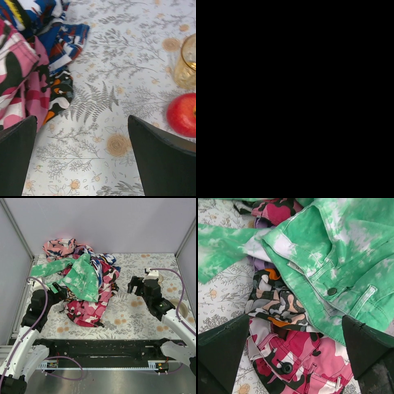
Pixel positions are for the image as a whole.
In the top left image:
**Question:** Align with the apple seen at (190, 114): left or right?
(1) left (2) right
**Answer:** (2) right

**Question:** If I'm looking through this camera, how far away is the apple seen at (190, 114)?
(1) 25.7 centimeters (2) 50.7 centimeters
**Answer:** (1) 25.7 centimeters

